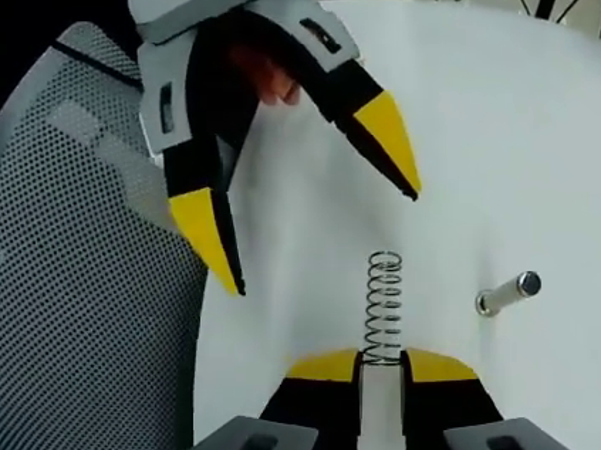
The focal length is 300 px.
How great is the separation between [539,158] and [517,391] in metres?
0.17

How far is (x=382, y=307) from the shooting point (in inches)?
6.43

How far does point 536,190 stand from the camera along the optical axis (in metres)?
0.17

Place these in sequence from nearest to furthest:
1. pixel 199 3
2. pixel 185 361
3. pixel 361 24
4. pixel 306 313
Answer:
pixel 199 3, pixel 306 313, pixel 185 361, pixel 361 24

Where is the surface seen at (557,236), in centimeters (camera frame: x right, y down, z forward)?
(17.1, 0.9, 14.9)

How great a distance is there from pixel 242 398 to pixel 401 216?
0.15 m

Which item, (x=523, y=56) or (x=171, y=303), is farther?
(x=523, y=56)

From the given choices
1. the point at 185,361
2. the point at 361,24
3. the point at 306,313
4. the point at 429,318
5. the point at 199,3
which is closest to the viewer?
the point at 199,3

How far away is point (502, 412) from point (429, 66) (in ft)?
0.95

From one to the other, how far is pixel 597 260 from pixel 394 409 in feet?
0.57

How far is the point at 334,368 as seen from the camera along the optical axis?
9.3 centimetres

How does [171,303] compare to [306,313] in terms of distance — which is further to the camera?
[171,303]

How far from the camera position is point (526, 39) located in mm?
236

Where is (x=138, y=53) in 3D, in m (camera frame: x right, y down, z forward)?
(-0.089, -0.084, 0.119)

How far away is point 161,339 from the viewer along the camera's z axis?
0.623 feet

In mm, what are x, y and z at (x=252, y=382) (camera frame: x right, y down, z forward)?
(-34, 95, 165)

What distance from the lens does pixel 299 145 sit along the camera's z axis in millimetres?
229

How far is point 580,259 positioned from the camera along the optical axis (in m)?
0.14

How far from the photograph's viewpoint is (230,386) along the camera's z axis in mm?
167

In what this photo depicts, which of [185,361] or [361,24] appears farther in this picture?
[361,24]

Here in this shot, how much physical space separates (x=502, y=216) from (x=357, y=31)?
0.26 m

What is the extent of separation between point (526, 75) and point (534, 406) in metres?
0.30

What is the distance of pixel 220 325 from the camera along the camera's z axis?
0.609 feet
